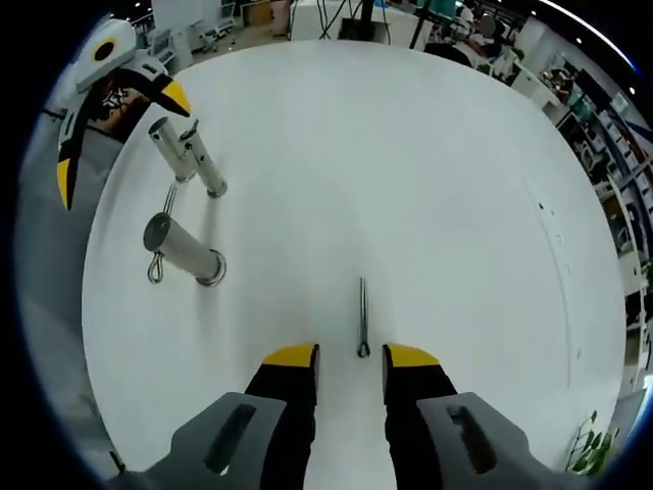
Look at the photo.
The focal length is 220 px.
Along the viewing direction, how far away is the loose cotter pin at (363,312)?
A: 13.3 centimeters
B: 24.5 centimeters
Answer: A
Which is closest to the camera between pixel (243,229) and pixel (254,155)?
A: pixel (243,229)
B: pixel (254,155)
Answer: A
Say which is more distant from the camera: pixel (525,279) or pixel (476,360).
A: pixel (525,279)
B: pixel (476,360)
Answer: A
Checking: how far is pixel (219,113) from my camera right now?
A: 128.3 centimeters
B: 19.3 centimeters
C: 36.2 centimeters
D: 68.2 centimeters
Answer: B
